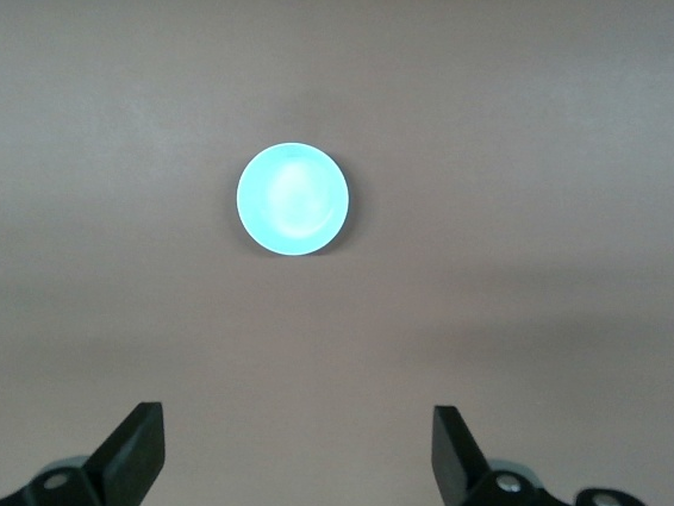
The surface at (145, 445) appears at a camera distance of 13.6 cm.
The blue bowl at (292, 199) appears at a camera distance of 53.2 cm.
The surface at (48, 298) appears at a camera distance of 56.3 cm.
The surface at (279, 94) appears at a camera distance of 52.0 cm.
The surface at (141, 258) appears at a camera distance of 55.2 cm.
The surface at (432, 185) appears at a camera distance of 52.9 cm.
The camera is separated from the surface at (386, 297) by 55.0 cm.
